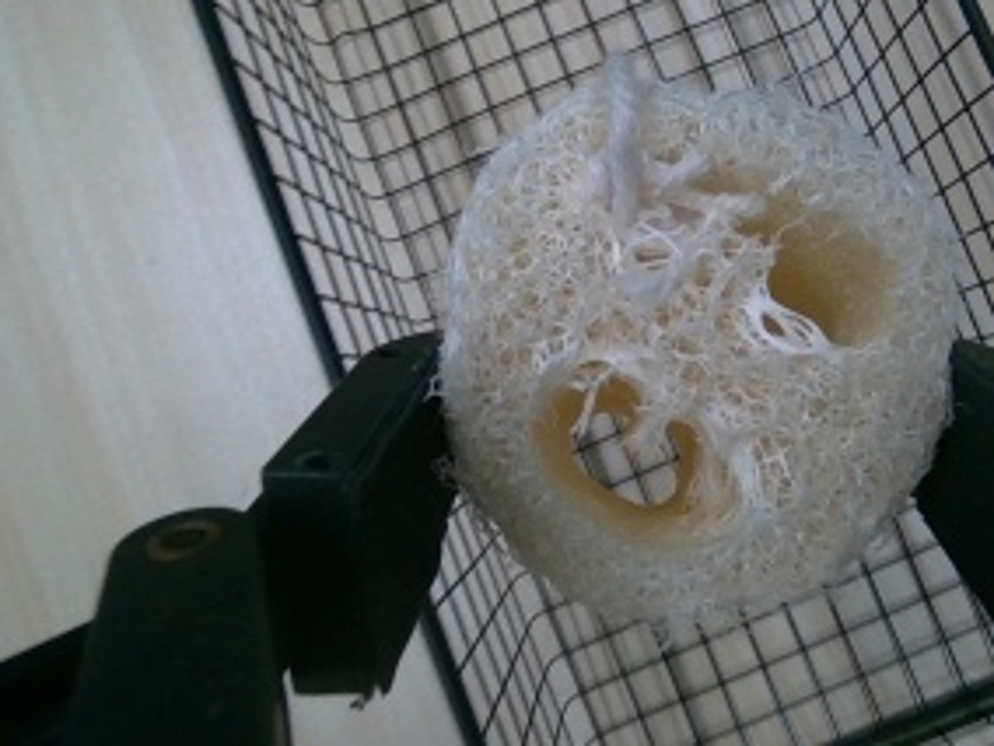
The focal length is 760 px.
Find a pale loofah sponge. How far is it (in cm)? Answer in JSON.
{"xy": [701, 292], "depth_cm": 7.0}
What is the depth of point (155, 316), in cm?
23.1
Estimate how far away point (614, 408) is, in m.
0.07
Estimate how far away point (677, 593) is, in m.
0.07
